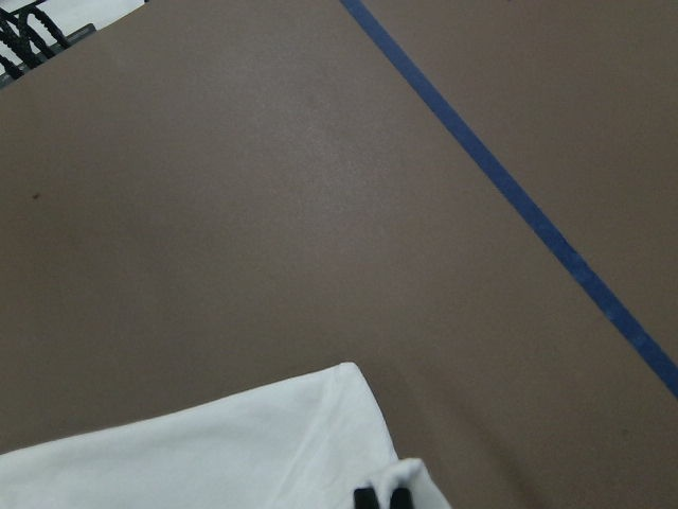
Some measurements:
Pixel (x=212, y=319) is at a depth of 25.1 centimeters.
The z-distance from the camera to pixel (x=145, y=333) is 25.1 centimeters.
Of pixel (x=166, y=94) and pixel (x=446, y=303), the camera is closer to pixel (x=446, y=303).
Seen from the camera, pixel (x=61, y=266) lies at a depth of 26.5 centimeters.
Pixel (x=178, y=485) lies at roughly 22.8 centimeters from the camera.
